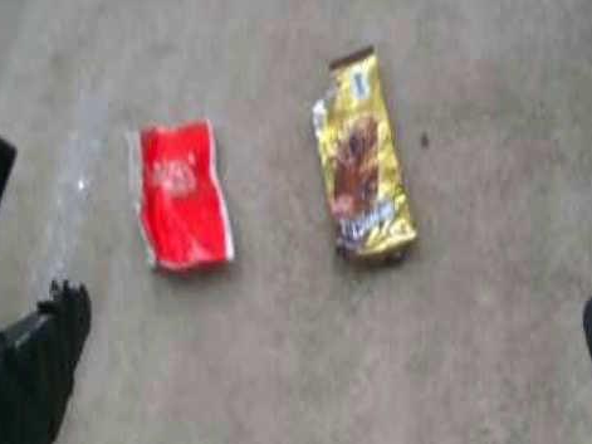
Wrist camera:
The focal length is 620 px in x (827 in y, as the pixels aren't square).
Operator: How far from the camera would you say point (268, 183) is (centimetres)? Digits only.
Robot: 63.9
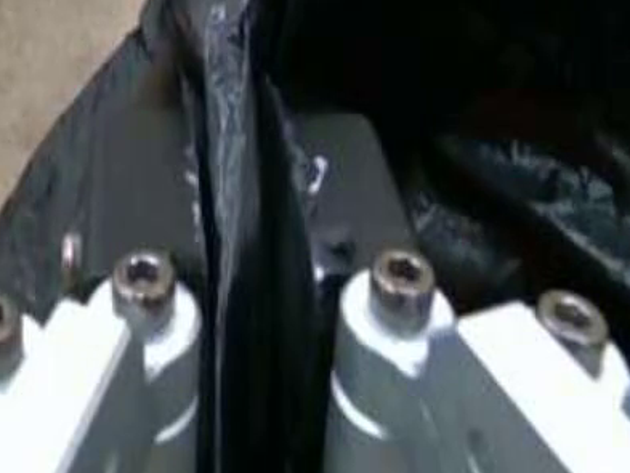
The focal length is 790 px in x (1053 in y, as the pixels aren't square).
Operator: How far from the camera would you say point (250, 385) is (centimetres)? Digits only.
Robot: 10.5
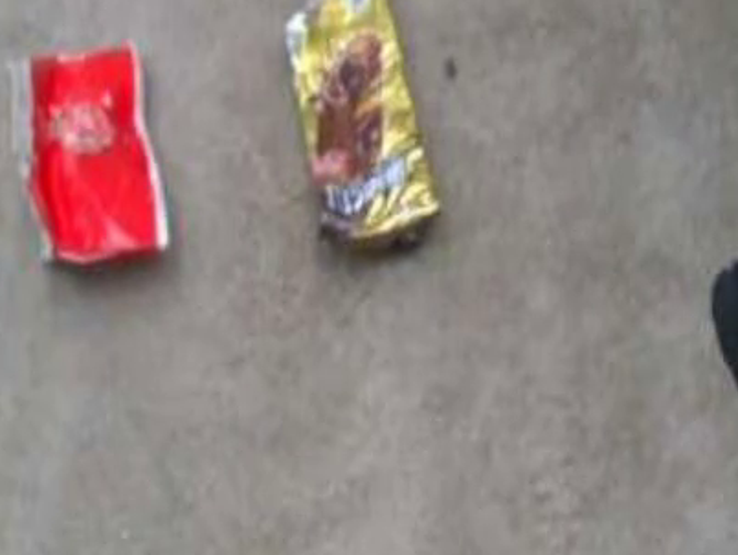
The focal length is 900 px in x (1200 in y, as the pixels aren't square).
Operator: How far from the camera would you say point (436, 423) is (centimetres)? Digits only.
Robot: 48.9
